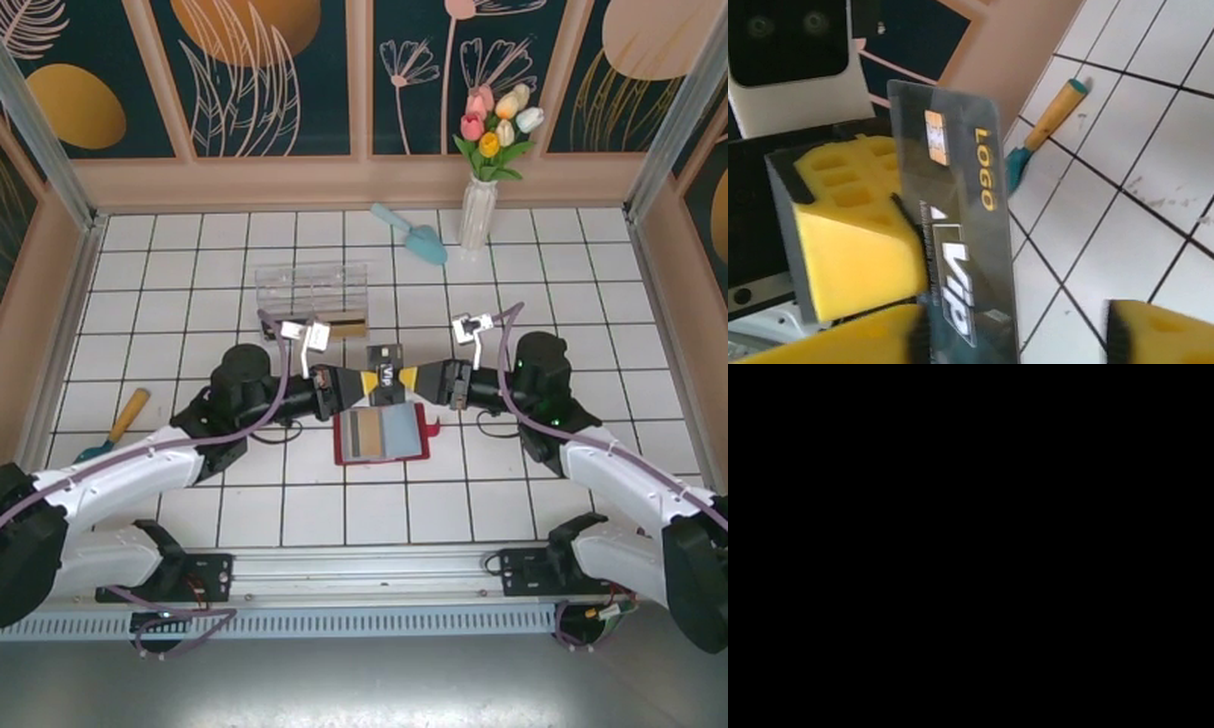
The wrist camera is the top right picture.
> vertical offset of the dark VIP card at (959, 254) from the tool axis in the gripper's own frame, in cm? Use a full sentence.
In the gripper frame, the vertical correction needed to align with the dark VIP card at (959, 254) is 0.3 centimetres up.
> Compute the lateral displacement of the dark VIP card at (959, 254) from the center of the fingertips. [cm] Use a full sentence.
The off-center distance of the dark VIP card at (959, 254) from the gripper centerline is 1.3 centimetres left.
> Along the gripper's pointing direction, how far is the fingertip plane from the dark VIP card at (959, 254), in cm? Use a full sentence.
The fingertips would draw even with the dark VIP card at (959, 254) after a forward move of 1.8 centimetres.
